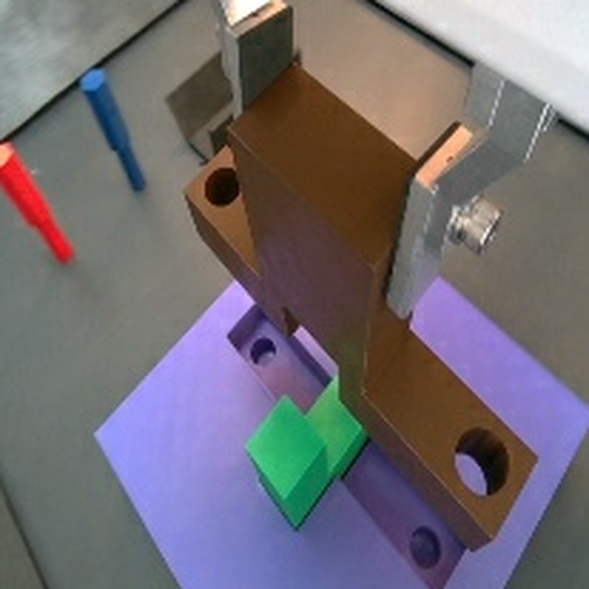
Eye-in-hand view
Find the depth of the surface at (x=556, y=362). Answer in cm. No need to be exact. 34
What distance is the surface at (x=120, y=425) from the camera at in cm? No need to be exact. 30
Okay, how far behind the surface at (x=453, y=155) does the surface at (x=194, y=408) sit in cm? No need to be exact. 18
what is distance between the surface at (x=200, y=527) and the surface at (x=556, y=362)
Answer in cm. No need to be exact. 28
